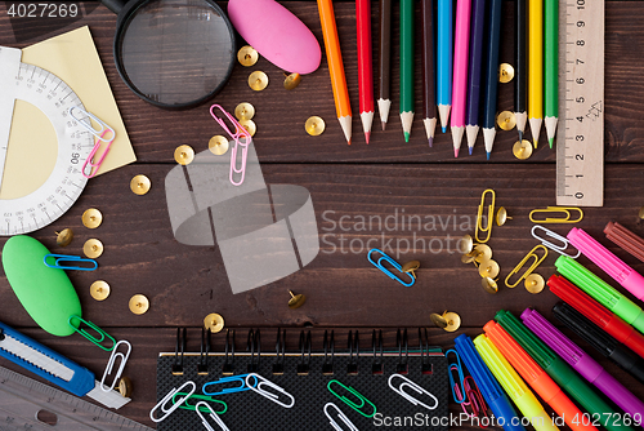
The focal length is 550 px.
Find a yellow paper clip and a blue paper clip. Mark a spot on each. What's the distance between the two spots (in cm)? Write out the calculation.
Yellow paper clip: pixel (557, 218), depth: about 29.7 cm
Blue paper clip: pixel (228, 389), depth: about 29.3 cm
Difference in the image plane: about 19.7 cm
Depth difference = 29.7 - 29.3 = 0.4 cm
Distance = sqrt(difference in the image plane^2 + depth difference^2) = sqrt(19.7^2 + 0.4^2) = 19.7 cm
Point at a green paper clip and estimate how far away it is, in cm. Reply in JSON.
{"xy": [201, 399], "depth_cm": 29.2}
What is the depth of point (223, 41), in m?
0.29
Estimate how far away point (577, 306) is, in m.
0.29
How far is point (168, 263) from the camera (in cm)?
29.9
